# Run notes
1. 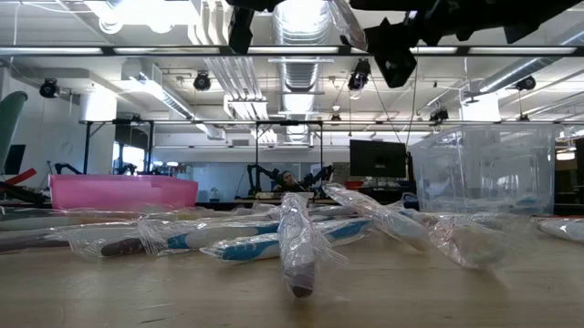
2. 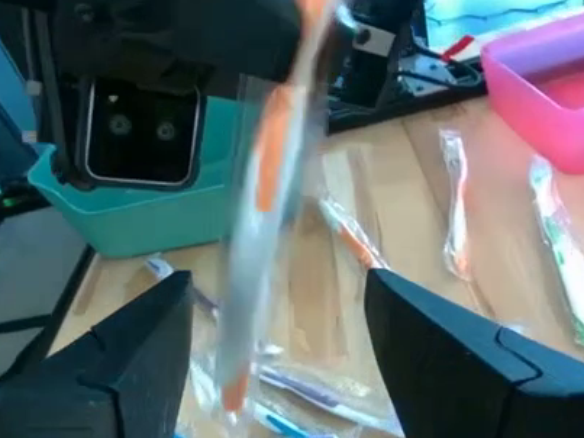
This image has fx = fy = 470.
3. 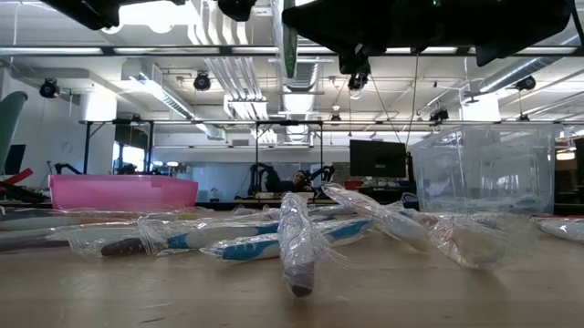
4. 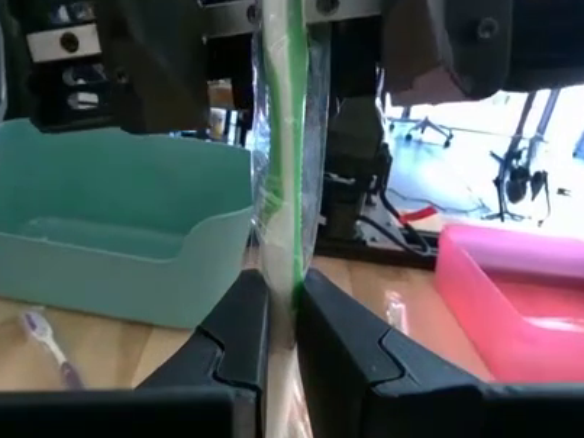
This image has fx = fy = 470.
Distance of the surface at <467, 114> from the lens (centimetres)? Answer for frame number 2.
55.2 centimeters.
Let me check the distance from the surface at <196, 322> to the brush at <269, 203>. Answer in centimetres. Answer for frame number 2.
32.7 centimeters.
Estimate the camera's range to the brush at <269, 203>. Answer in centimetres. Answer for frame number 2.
9.5 centimeters.
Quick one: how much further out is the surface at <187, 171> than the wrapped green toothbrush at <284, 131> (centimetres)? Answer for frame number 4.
39.4 centimeters.
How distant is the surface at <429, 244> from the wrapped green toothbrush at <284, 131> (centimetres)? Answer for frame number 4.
51.1 centimeters.
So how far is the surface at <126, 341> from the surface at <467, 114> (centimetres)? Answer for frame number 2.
54.9 centimeters.
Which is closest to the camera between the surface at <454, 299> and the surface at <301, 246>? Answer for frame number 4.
The surface at <301, 246>.
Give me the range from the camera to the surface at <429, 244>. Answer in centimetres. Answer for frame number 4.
58.1 centimeters.
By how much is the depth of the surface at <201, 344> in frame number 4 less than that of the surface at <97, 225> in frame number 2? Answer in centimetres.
38.9 centimeters.
